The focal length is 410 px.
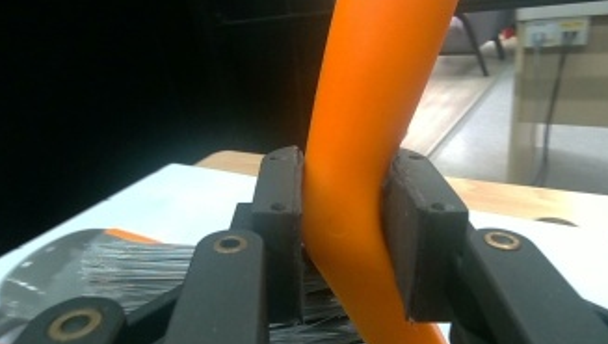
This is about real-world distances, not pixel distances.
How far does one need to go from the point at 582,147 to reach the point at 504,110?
1140mm

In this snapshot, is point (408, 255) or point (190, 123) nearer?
point (408, 255)

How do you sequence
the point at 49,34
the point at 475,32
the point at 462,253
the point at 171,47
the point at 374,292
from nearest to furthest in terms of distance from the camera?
the point at 462,253 → the point at 374,292 → the point at 49,34 → the point at 171,47 → the point at 475,32

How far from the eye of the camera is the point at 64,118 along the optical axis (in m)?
1.132

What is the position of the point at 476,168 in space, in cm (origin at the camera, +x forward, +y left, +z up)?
(186.3, -80.5, 1.7)

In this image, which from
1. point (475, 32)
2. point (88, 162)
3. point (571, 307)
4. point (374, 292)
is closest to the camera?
point (571, 307)

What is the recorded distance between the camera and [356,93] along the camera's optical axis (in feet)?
0.267

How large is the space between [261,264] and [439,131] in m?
2.418

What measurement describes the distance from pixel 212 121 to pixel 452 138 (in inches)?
52.39

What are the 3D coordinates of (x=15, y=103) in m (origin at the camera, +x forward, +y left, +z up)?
(1.029, 0.724, 0.173)

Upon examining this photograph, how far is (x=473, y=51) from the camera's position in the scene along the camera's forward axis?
129.04 inches

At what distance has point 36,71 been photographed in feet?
3.484

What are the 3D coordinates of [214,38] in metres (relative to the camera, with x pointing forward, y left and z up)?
(1.467, 0.318, 0.478)

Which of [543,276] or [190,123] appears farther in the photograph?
[190,123]

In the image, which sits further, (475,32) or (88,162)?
(475,32)

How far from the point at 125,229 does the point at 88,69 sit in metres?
0.877

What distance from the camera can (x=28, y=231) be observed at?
1076 mm

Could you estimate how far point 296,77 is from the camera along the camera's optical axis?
1445mm

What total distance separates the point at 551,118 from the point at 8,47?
1.596 meters

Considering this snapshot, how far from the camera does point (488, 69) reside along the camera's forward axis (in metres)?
3.372

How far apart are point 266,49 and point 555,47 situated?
941 mm

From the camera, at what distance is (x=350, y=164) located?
8.7 cm

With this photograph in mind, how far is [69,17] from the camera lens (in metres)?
1.124
